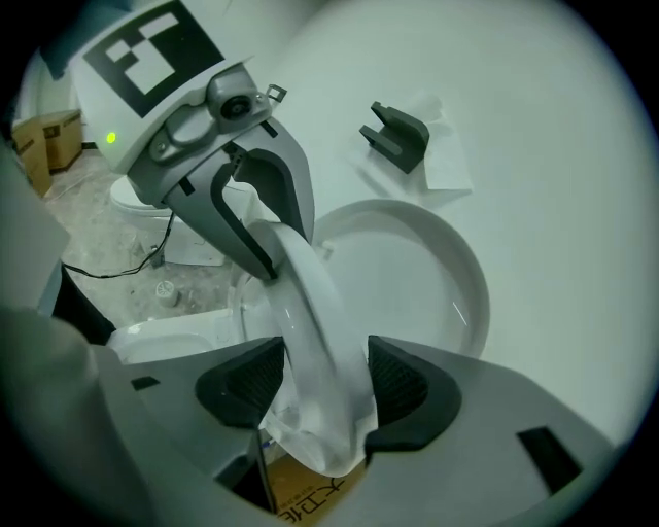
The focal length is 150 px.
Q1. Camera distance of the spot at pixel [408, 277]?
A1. It's about 8.2 in away.

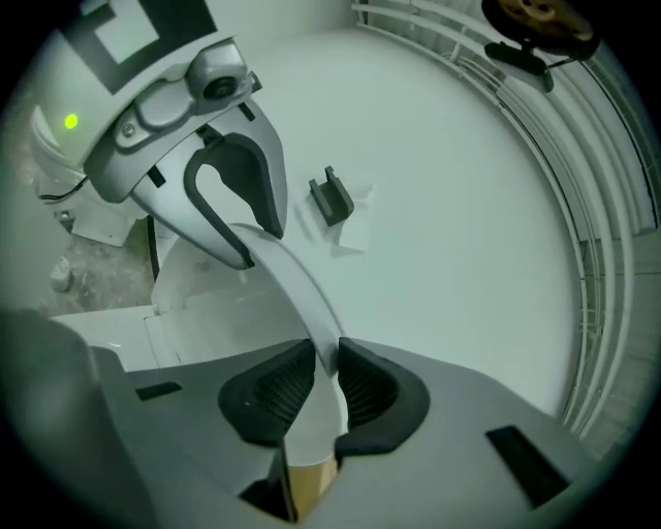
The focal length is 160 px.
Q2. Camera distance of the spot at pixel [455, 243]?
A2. It's about 20.0 in away.

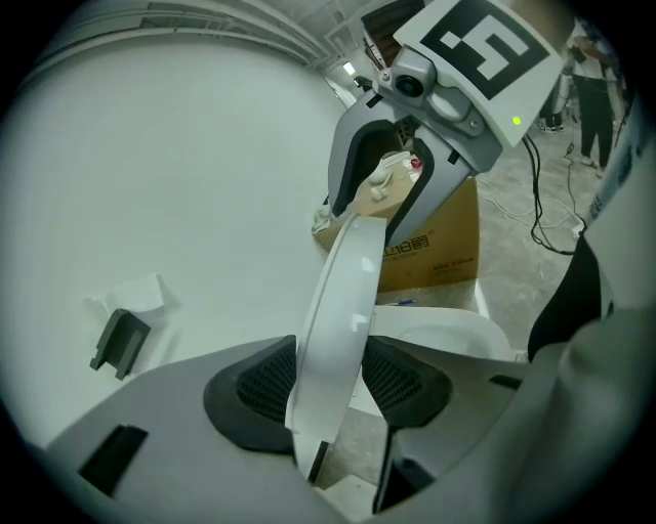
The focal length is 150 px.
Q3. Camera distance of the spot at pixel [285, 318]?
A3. It's about 24.8 in away.

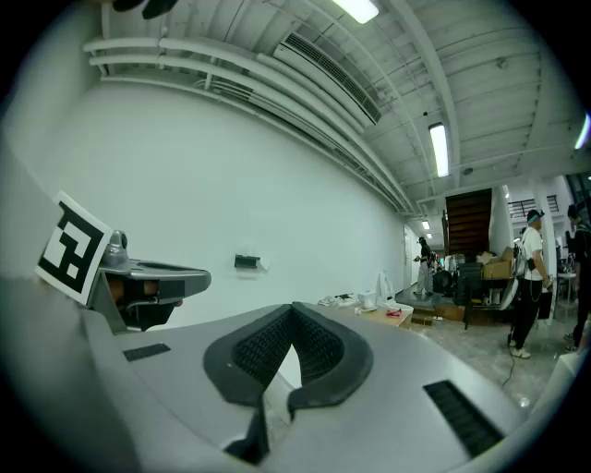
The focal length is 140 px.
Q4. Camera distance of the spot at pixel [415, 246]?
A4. It's about 156.1 in away.

